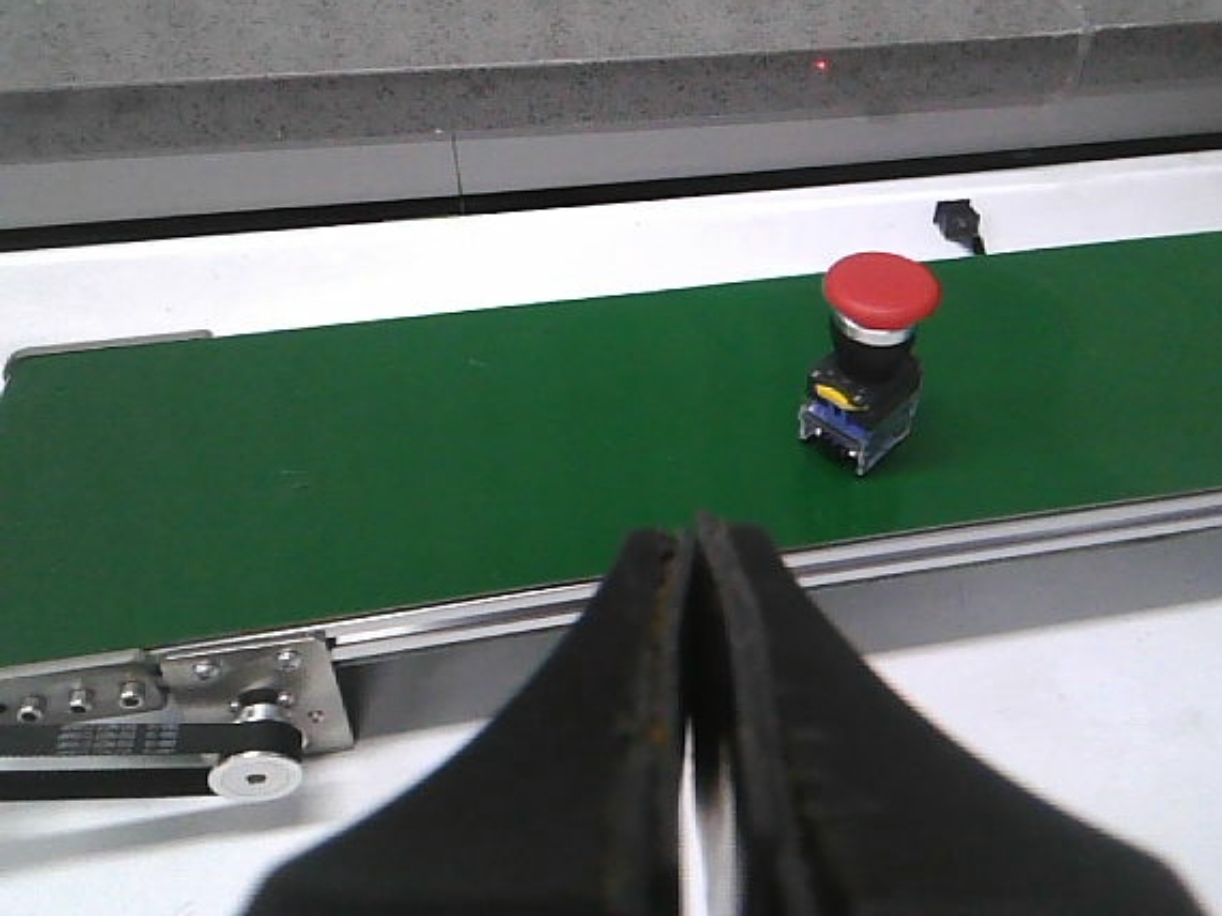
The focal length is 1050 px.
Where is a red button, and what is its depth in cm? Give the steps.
Pixel: (878, 289)
Opposite edges: (825, 291), (940, 291)
Span in the image = 940 - 825 = 115 px
True span ≈ 3.7 cm
Distance from the camera = focal length × true span / span in the image = 1050 × 3.7 / 115 = 33.8 cm
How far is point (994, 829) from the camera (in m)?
0.063
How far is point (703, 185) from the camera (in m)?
0.656
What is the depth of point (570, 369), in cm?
42.6
